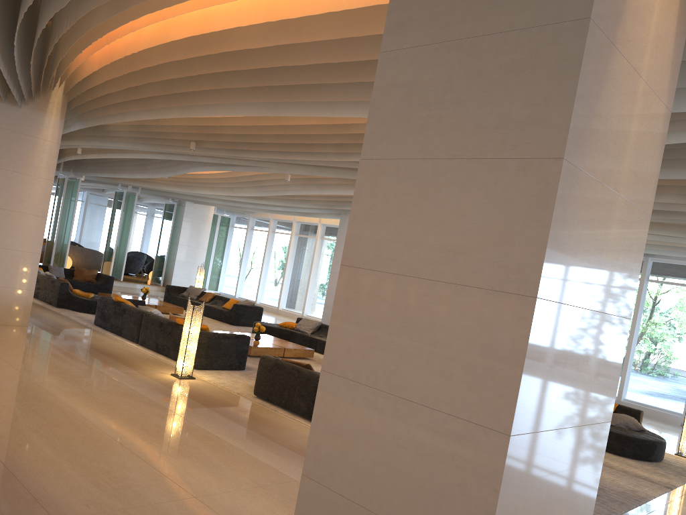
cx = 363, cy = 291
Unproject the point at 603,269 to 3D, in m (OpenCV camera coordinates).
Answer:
(1.27, -0.12, 3.14)

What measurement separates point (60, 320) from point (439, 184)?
34.2 ft

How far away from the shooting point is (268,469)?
5.29 meters

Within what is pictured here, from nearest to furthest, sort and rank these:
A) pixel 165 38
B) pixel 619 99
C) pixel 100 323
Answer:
pixel 619 99, pixel 165 38, pixel 100 323

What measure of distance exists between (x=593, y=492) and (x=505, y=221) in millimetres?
1834

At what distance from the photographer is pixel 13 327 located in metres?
9.74

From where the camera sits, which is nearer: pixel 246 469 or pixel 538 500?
pixel 538 500

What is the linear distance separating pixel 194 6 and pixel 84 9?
1003 mm

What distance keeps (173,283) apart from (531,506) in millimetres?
21161

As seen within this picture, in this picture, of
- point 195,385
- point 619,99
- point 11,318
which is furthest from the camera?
point 11,318

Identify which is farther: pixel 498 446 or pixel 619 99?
pixel 619 99

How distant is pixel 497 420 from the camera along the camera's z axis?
106 inches

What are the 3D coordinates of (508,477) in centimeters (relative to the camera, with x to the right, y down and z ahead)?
(66, 84, 269)

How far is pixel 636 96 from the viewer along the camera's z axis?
311cm

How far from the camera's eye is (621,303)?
339cm

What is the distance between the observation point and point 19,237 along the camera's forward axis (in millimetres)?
9755

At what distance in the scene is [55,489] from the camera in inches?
162

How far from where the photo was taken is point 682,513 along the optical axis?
632 cm

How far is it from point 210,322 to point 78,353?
6.76 metres

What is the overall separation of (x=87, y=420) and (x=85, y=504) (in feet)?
6.30

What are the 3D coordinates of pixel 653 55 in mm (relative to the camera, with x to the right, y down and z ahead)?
(1559, -1267, 3194)

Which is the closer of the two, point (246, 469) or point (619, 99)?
point (619, 99)

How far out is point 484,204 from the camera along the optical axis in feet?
9.40
